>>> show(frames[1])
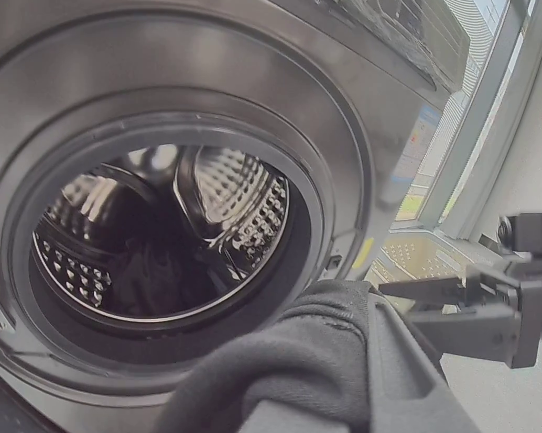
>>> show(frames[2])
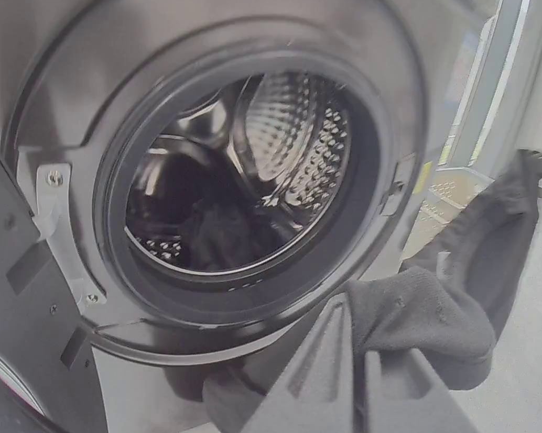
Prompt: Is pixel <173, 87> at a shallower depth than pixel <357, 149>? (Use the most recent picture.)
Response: yes

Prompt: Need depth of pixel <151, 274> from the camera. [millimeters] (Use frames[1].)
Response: 436 mm

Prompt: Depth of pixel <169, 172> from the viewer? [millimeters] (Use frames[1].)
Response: 500 mm

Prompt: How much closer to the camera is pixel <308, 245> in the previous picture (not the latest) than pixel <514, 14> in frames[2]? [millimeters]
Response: 672 mm

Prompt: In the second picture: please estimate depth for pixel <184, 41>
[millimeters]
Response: 156 mm

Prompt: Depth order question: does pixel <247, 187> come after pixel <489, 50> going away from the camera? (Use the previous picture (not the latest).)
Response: no

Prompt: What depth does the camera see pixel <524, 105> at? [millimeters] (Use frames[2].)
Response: 1298 mm

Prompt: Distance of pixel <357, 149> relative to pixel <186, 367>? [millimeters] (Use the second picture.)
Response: 364 mm

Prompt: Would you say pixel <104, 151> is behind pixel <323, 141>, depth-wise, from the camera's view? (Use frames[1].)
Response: no

